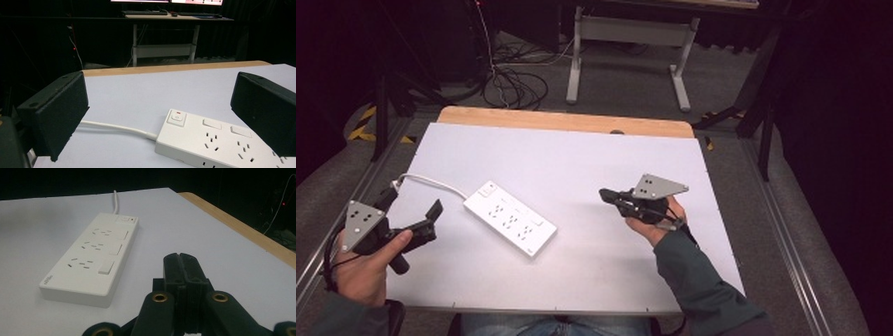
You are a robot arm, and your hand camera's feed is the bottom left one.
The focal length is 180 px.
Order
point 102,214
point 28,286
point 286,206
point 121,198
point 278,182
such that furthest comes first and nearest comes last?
point 286,206, point 278,182, point 121,198, point 102,214, point 28,286

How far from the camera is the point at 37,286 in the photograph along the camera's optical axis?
0.257 meters

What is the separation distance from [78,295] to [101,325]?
0.184 metres

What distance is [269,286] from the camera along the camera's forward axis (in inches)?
11.12

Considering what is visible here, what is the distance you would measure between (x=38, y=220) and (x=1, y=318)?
243mm

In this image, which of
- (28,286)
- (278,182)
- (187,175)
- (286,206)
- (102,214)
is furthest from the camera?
(286,206)

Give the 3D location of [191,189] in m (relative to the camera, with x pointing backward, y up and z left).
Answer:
(-1.387, 0.484, -0.339)

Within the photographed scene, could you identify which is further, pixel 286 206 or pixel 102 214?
pixel 286 206

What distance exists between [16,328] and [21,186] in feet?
1.903

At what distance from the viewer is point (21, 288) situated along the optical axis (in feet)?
0.835

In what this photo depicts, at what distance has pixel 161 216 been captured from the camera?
460 mm

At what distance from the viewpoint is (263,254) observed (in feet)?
1.175

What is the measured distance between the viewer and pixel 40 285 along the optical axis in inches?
8.99

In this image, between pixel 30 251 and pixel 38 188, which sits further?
pixel 38 188

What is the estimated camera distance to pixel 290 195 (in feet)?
5.303

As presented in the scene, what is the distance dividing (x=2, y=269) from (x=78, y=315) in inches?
6.00

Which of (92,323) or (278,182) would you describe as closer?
(92,323)

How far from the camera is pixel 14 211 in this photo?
42.7 cm

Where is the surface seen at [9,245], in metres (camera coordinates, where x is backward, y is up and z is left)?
(-0.327, 0.011, 0.239)

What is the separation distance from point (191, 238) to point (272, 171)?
4.464 feet

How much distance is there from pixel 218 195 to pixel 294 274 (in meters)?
1.325

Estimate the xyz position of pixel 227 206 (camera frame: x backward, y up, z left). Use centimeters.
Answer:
(-153.3, 39.2, -69.0)

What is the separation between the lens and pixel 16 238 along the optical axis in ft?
1.133
